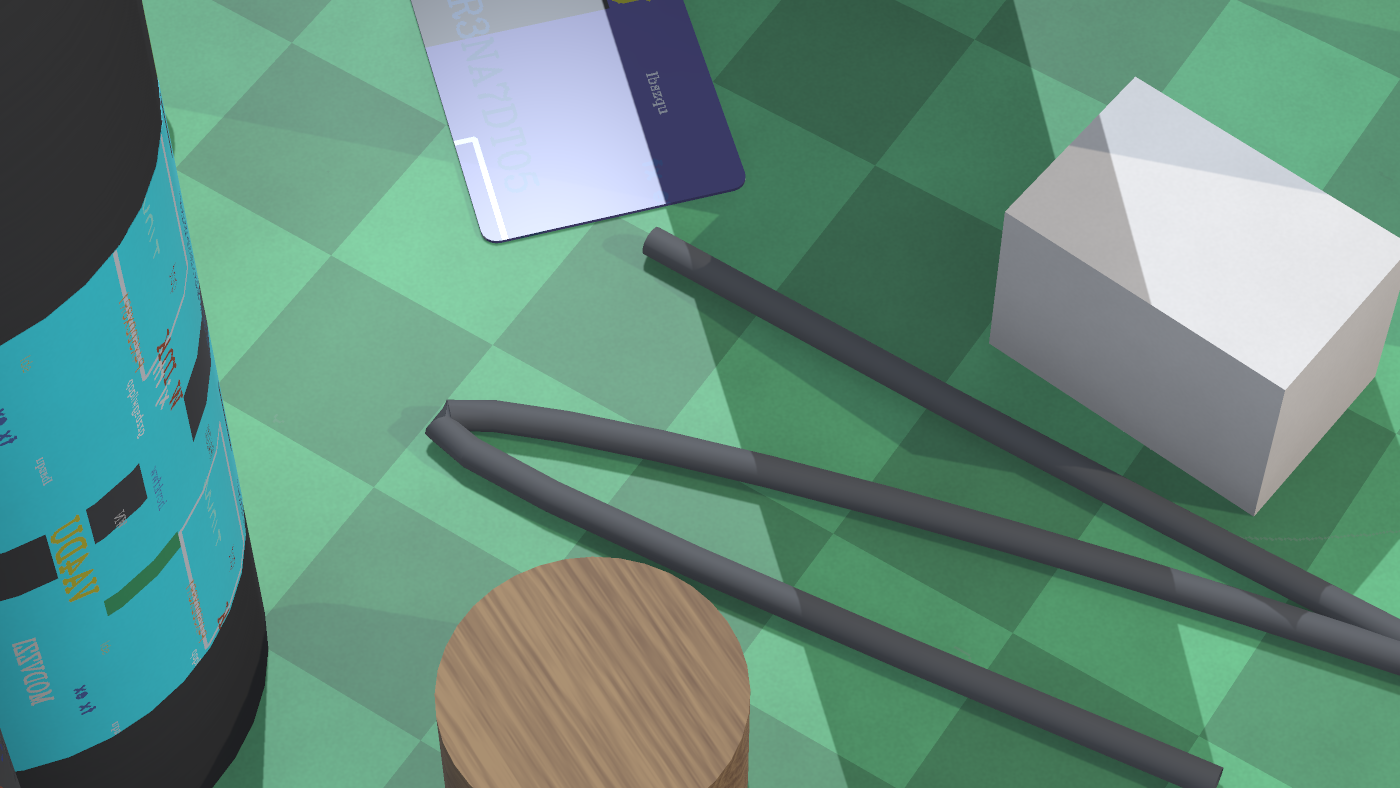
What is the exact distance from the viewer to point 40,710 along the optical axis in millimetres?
575

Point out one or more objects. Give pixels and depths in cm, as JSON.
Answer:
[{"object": "block", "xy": [1194, 293], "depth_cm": 63.9}]

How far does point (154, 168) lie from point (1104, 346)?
0.21 metres

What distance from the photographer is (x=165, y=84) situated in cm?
71.9

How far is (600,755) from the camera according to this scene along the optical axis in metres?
0.60

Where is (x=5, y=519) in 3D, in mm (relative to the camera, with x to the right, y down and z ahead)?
(-103, 19, 528)

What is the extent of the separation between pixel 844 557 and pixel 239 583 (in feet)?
0.38

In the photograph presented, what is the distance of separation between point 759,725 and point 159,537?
12.8cm

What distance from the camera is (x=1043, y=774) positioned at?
2.076 ft

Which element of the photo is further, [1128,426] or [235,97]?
[235,97]

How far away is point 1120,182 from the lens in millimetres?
653

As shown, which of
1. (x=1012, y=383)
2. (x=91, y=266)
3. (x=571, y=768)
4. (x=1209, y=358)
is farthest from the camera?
(x=1012, y=383)

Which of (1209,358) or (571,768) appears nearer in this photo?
(571,768)

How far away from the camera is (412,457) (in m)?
0.67

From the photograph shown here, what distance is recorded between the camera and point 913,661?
0.64m

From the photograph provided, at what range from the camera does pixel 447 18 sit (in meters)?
0.73

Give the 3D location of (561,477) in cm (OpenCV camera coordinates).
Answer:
(-2.6, 1.6, 66.7)

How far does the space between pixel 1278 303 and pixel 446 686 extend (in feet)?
0.54
